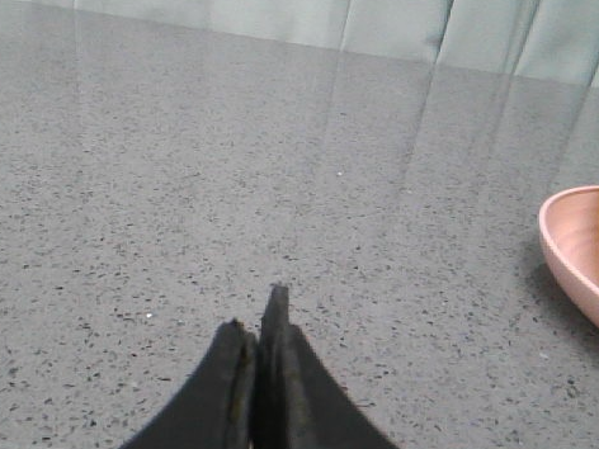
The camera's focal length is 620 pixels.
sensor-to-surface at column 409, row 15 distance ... 73.8 cm.
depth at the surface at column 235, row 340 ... 11.0 cm.
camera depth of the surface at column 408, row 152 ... 45.7 cm.
